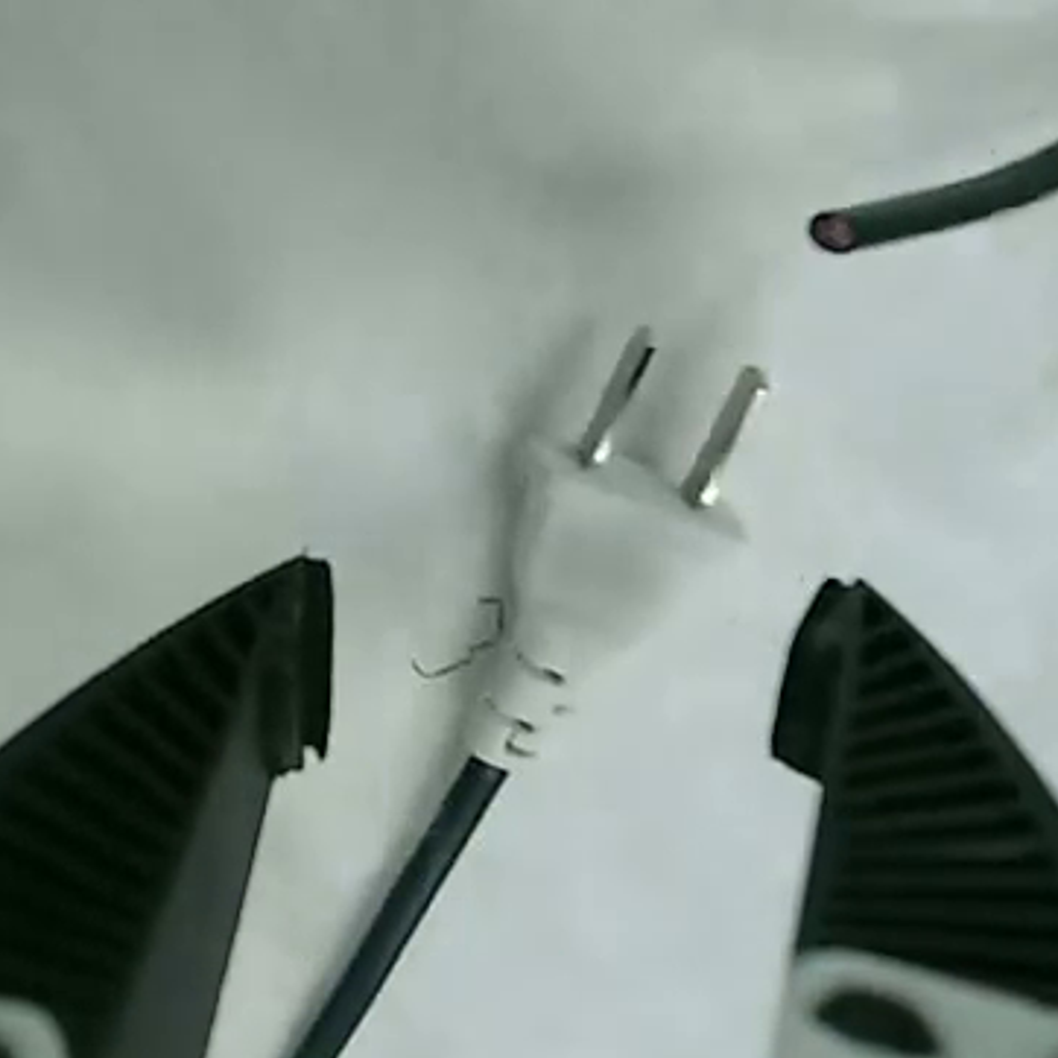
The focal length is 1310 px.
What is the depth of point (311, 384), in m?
0.146
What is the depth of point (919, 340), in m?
0.147
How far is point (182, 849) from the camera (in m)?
0.095
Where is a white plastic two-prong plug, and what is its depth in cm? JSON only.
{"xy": [612, 542], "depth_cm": 14.9}
